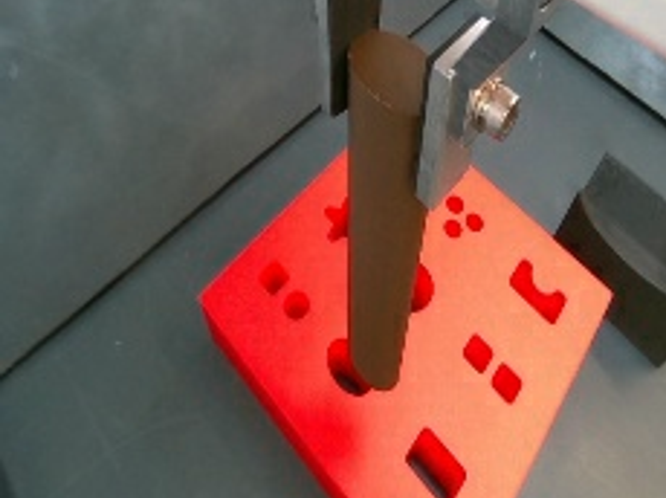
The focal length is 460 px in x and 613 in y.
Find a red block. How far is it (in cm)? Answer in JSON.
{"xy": [430, 470], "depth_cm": 33.0}
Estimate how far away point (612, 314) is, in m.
0.399
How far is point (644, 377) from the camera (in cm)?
38.3
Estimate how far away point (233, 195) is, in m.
0.435
